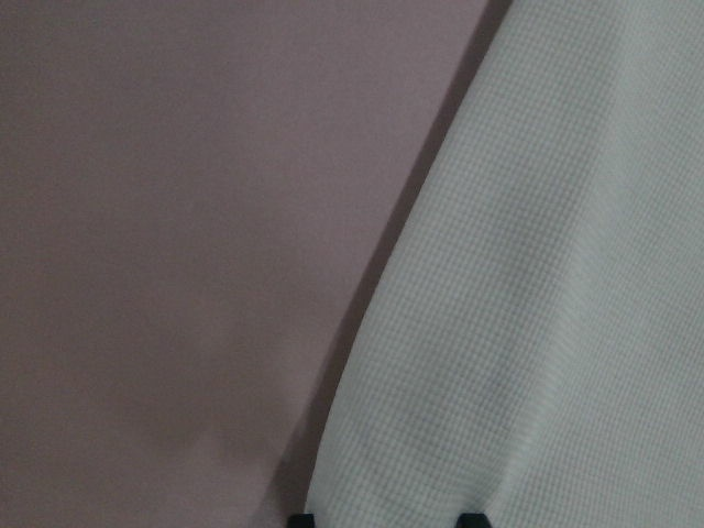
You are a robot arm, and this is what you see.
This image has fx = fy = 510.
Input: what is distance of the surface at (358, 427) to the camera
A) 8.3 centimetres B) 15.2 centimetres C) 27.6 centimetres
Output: B)
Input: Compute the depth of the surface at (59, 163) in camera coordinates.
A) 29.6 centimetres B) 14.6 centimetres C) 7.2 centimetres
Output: B)
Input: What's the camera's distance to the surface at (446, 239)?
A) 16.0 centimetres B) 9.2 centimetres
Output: A)
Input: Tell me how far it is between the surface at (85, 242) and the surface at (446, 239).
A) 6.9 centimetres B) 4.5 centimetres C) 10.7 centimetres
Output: C)
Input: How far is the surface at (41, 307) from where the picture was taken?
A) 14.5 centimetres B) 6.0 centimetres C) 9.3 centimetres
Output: A)
